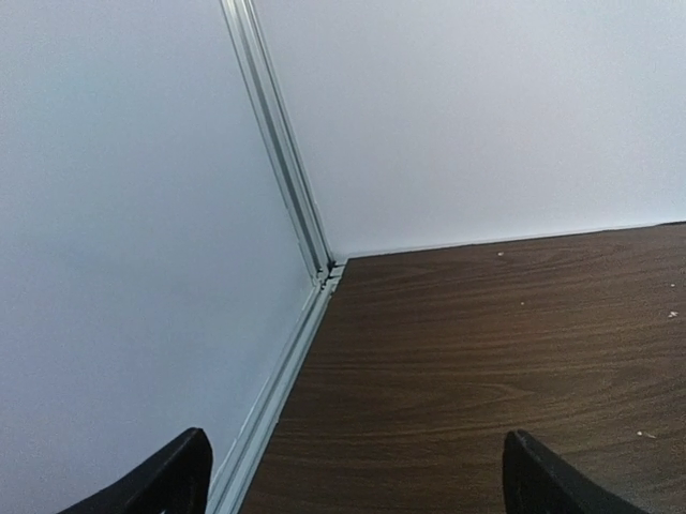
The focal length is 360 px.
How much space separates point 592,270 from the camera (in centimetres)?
33.5

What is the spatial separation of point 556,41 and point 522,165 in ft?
0.55

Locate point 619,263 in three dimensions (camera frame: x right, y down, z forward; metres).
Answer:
(0.299, -0.004, 0.329)

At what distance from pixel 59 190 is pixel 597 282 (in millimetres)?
469

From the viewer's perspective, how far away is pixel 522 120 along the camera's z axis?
0.39 metres

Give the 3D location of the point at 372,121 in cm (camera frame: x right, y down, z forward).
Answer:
(2.6, -18.7, 43.7)

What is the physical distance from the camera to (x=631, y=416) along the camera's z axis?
0.19 meters

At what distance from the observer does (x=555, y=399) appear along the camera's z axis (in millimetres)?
224

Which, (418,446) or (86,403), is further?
(418,446)

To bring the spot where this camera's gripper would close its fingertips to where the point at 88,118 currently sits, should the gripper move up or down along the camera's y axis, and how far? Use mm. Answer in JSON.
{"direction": "up", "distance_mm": 159}

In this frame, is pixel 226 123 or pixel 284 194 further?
pixel 284 194

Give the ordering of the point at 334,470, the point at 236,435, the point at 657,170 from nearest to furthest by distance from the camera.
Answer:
the point at 334,470 < the point at 236,435 < the point at 657,170

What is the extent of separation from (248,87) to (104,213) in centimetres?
27.0

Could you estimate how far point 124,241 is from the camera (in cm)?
22.7

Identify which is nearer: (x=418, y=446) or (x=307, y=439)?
(x=418, y=446)

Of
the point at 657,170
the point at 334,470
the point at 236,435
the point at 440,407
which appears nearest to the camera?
the point at 334,470

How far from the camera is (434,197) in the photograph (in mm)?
469

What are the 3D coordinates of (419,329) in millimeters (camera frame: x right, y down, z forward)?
(65, 59, 339)

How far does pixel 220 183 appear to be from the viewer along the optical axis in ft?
1.14

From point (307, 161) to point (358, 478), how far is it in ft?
1.32

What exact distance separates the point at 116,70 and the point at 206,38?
0.512ft

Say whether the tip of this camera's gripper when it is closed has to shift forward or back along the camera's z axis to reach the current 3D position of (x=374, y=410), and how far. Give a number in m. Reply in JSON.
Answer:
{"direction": "forward", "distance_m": 0.175}

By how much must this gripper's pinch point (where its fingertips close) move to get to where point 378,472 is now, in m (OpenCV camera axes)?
(0.017, 0.087, 0.125)

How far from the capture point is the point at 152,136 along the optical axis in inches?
10.19

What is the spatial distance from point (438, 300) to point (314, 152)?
0.26 metres

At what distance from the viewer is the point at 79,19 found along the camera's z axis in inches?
6.81

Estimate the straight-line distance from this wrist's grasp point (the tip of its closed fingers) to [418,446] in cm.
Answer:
16.1
